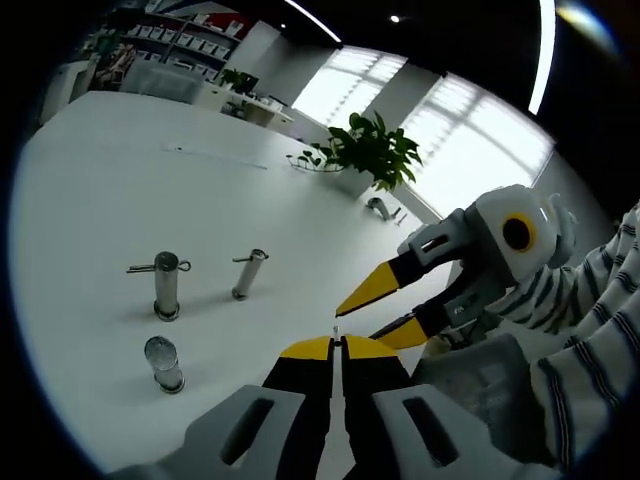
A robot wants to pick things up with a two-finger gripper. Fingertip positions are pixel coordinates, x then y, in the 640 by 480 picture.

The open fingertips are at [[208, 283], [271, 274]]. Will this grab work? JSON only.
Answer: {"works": true}

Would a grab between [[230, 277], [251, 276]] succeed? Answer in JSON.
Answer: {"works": false, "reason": "too_narrow"}

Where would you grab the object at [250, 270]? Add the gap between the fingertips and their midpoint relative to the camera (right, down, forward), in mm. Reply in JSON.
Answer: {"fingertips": [[241, 253], [258, 298]], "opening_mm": 57, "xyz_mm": [-84, 30, 195]}

